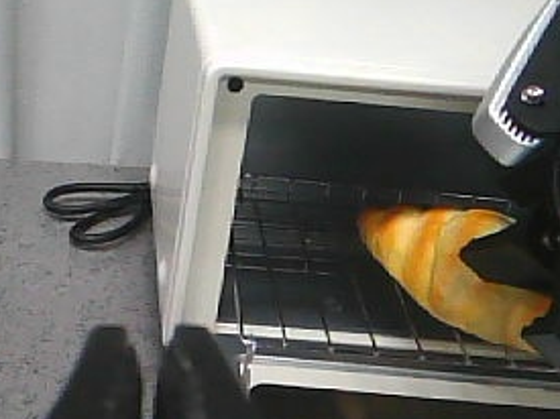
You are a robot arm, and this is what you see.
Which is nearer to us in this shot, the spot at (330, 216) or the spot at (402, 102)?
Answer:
The spot at (402, 102)
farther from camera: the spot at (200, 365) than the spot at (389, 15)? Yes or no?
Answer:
No
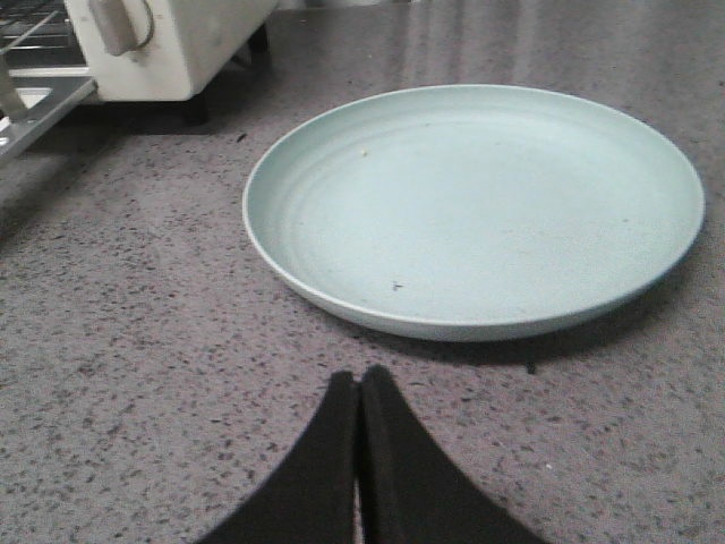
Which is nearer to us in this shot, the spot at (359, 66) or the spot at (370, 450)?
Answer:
The spot at (370, 450)
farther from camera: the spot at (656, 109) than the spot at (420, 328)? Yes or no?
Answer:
Yes
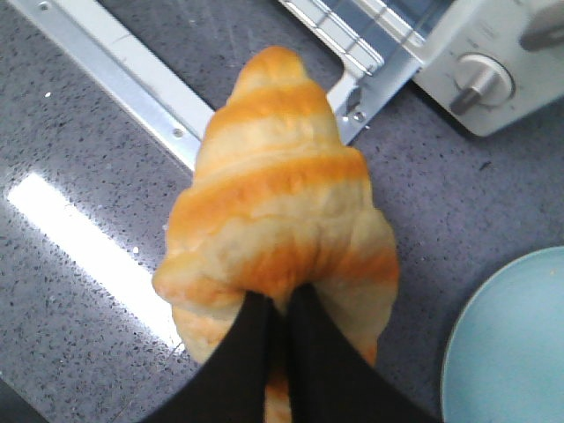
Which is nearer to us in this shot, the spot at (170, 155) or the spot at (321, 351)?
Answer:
The spot at (321, 351)
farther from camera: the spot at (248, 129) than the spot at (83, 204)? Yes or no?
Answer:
No
